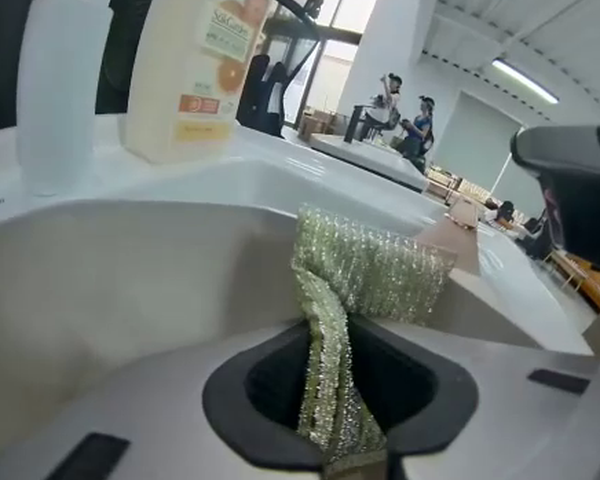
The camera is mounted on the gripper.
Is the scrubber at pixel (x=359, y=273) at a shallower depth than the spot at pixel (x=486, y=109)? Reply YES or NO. YES
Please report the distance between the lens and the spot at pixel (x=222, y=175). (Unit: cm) 21.0 cm
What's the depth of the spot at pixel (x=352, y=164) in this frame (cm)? 58.2 cm
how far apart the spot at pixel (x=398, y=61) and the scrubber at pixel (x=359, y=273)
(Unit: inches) 186.8 in
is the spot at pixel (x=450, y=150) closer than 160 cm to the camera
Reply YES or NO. NO
